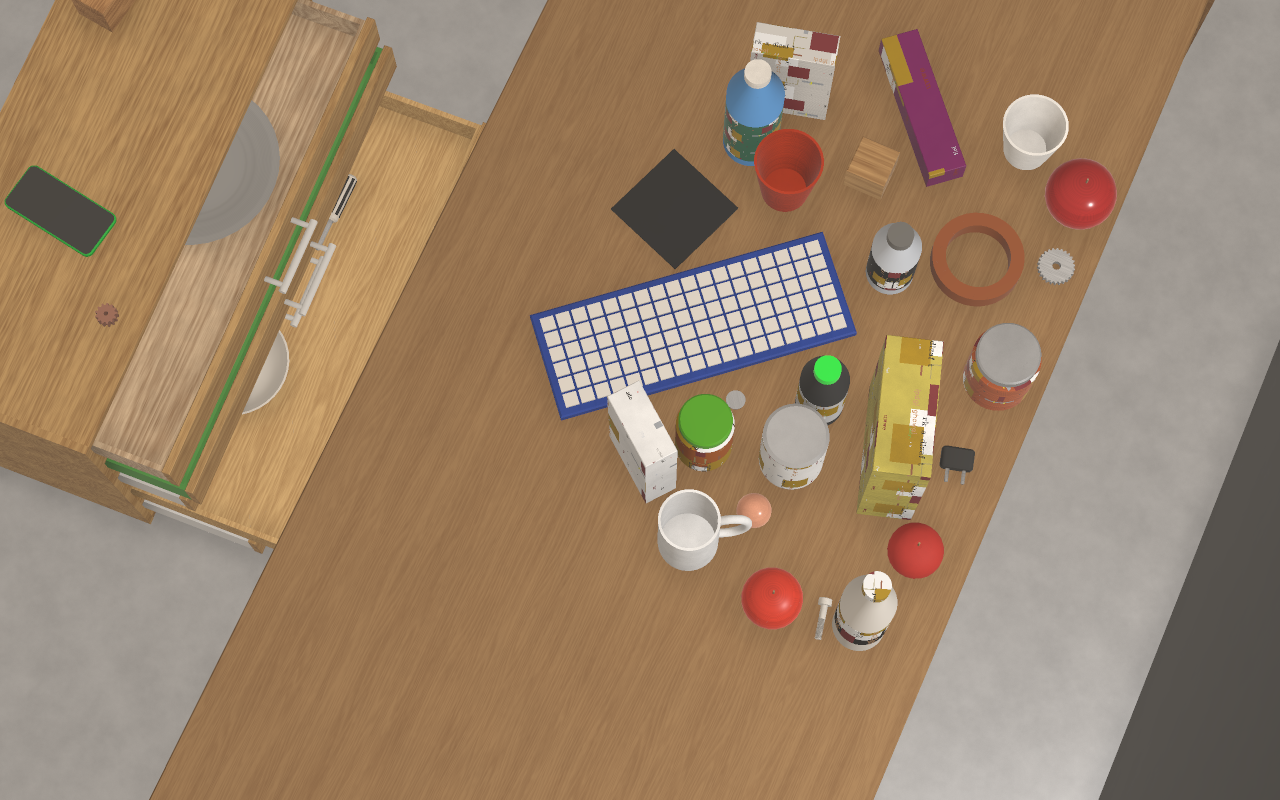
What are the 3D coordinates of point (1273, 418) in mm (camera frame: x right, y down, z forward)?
(908, 27, 3420)

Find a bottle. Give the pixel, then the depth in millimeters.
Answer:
(864, 611), 2520 millimeters

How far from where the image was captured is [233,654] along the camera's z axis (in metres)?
2.683

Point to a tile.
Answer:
(674,208)

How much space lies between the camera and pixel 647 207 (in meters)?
2.819

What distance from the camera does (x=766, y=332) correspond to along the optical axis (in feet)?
9.066

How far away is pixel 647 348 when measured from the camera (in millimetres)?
2759

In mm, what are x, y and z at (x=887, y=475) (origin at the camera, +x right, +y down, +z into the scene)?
(263, 80, 2535)

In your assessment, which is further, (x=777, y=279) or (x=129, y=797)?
(x=129, y=797)

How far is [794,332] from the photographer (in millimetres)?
2763

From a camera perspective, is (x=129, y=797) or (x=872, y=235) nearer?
(x=872, y=235)

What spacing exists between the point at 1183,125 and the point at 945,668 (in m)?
0.965

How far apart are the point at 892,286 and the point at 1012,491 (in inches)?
38.29

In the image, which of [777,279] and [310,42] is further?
[310,42]

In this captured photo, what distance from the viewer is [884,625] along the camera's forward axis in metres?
2.549

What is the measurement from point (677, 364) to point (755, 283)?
13.4 centimetres

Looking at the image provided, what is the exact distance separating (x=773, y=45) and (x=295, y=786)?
38.91 inches

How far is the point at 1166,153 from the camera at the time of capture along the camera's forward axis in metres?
3.801

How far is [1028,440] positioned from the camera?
367.7 centimetres
